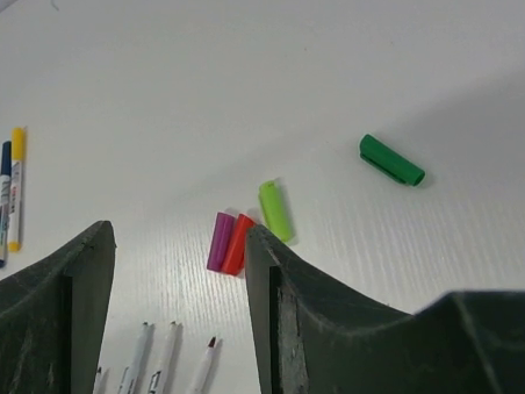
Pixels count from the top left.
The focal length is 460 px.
Operator: Were the photo printed and hung upside down on a wall, which of the green cap at pixel (393, 164) or the red cap at pixel (232, 263) would be seen nearer the ceiling?
Robot: The red cap.
Operator: Rotate the picture so its left edge becomes the top. Is the red cap at pixel (232, 263) now below or above the green cap at pixel (393, 164)?
Robot: Above.
Operator: If y coordinates were measured upward from the bottom edge of the photo, which of the green cap at pixel (393, 164) or the red cap at pixel (232, 263) would have the larger y?
Robot: The green cap.
Operator: To find the red cap at pixel (232, 263) in the image after spotting the green cap at pixel (393, 164), should I look left or right?
Robot: Left.
